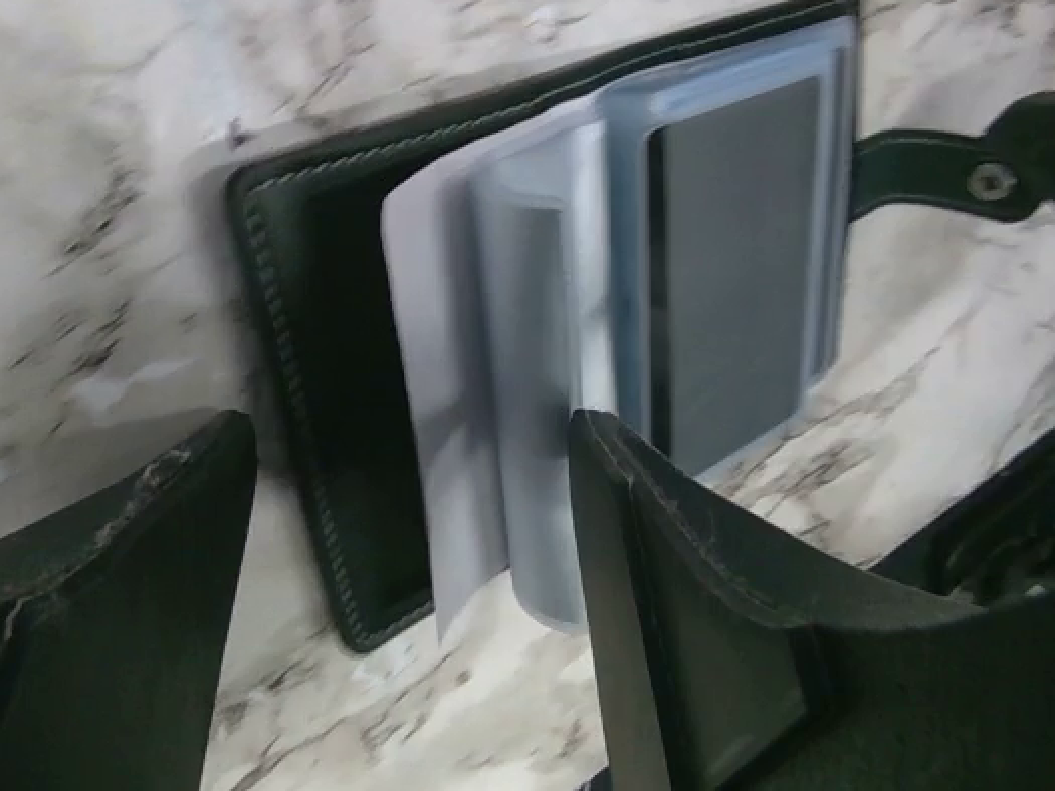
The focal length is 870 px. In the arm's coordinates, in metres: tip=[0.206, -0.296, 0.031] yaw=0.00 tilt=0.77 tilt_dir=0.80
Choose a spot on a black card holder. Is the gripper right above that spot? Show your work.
Black card holder: pixel (304, 197)
Where the gripper would land: (373, 398)
Error right in the picture ≈ -0.011 m
Error up in the picture ≈ 0.039 m
Picture right, in the arm's axes = (cos(yaw), sin(yaw)) = (cos(0.00), sin(0.00)) = (1.000, 0.000)
Picture up, in the arm's axes = (-sin(yaw), cos(yaw)) = (0.000, 1.000)
Move = error right · picture right + error up · picture up = -0.011 · (1.000, 0.000) + 0.039 · (0.000, 1.000) = (-0.011, 0.039) m
Target = tip + move = (0.206, -0.296) + (-0.011, 0.039) = (0.195, -0.257) m
Distance to move = √((-0.011)² + 0.039²) = 0.041 m
Lined up (within 0.02 m)? 0.041 ≥ 0.02, so no
